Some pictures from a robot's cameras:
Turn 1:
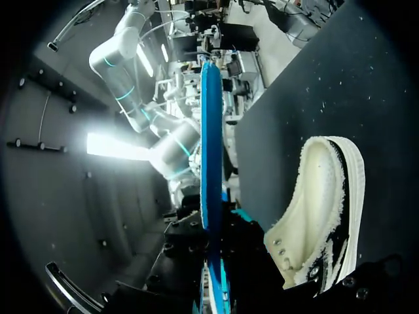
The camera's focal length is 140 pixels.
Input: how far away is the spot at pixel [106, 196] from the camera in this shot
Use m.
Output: 2.32
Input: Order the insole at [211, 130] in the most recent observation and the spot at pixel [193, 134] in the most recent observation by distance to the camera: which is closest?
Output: insole at [211, 130] in the most recent observation
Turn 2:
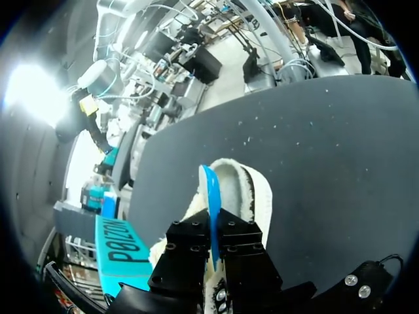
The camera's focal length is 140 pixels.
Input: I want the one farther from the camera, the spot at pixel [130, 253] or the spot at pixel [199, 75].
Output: spot at pixel [199, 75]
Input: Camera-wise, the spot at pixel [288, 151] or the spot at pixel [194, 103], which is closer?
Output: spot at pixel [288, 151]
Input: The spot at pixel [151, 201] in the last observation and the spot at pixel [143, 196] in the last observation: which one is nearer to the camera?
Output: spot at pixel [151, 201] in the last observation
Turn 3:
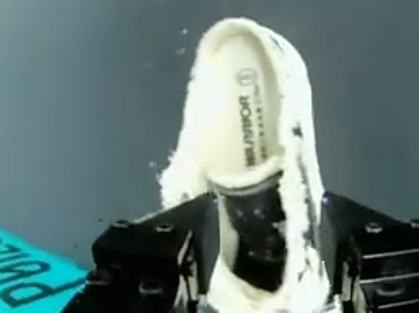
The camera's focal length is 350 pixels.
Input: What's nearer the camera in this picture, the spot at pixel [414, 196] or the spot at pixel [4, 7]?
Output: spot at pixel [414, 196]
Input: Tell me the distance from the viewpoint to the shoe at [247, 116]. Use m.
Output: 0.25
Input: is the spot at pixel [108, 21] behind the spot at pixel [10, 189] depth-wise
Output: no
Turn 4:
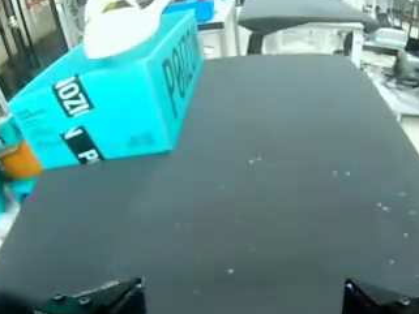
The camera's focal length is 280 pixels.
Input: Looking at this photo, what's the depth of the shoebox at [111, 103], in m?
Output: 0.38
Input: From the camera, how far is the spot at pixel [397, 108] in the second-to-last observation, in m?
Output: 0.22
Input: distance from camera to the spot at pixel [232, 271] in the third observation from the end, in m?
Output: 0.05
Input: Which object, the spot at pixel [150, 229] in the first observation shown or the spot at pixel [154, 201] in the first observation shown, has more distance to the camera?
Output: spot at pixel [154, 201] in the first observation shown
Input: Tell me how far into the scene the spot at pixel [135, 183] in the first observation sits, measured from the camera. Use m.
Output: 3.74
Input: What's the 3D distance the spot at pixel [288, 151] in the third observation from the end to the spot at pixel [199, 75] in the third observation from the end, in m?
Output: 2.19
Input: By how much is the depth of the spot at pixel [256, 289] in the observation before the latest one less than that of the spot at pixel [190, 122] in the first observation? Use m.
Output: 0.17
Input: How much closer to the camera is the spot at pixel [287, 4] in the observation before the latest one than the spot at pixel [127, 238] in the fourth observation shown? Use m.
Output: 0.07
